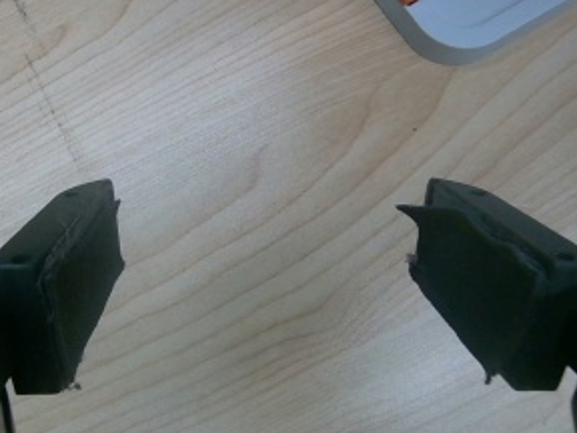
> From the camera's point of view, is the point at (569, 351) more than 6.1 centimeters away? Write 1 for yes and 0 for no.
1
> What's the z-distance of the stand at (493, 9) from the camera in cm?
about 18.7 centimeters
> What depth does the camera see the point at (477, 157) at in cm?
about 18.2 centimeters
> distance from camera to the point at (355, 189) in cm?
about 17.8 centimeters
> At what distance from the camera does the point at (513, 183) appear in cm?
about 18.1 centimeters
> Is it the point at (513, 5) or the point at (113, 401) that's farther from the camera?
the point at (513, 5)
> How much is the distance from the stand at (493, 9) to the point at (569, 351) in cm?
about 15.7 centimeters
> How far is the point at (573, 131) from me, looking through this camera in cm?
about 18.6 centimeters
